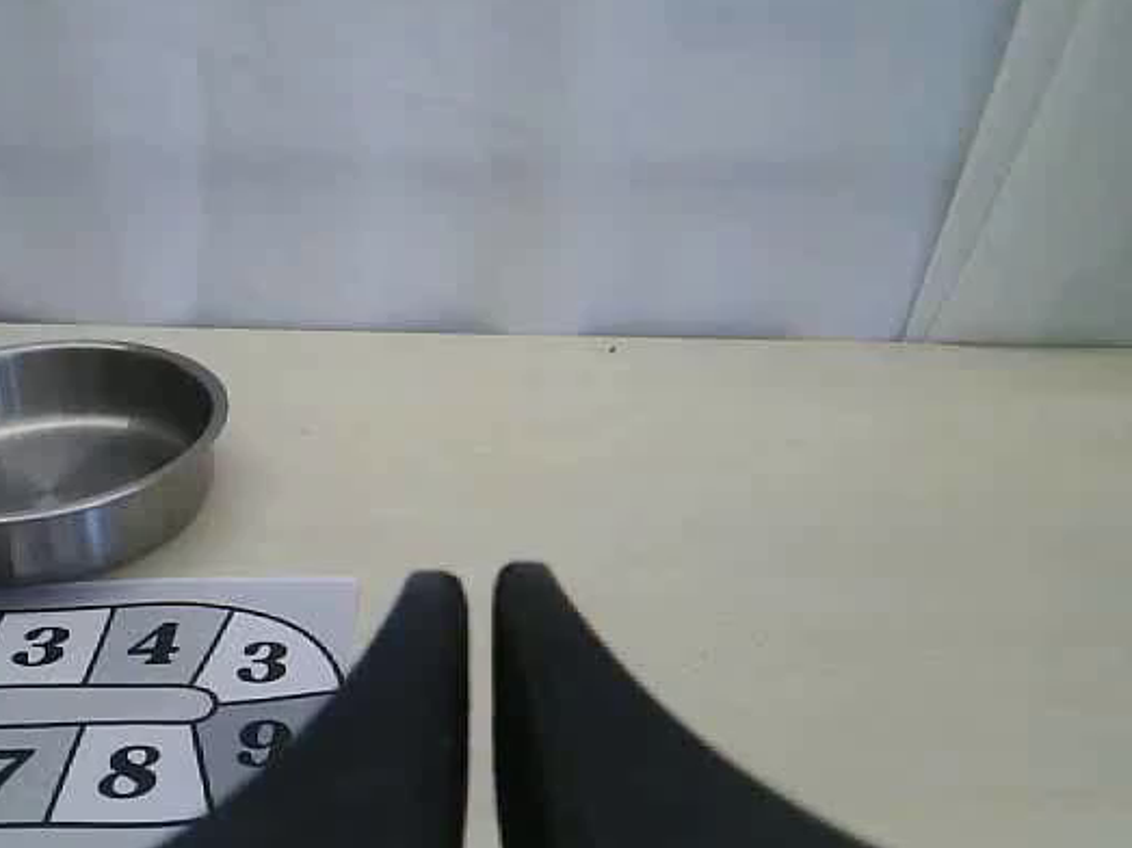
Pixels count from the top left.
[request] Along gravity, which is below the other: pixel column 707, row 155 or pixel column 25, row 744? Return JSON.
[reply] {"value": "pixel column 25, row 744"}
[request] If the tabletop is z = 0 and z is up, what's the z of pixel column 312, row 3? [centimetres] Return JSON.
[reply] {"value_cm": 20.7}
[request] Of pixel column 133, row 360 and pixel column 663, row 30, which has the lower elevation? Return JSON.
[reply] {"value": "pixel column 133, row 360"}
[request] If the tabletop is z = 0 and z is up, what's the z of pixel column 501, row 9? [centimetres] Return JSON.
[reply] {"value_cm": 20.7}
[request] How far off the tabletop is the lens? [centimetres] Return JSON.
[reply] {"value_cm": 28.9}
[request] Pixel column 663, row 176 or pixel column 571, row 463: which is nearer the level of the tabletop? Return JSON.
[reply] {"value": "pixel column 571, row 463"}
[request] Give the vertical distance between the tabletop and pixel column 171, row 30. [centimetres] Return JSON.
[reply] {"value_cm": 19.0}
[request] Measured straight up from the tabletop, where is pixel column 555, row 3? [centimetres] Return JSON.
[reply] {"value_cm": 21.0}
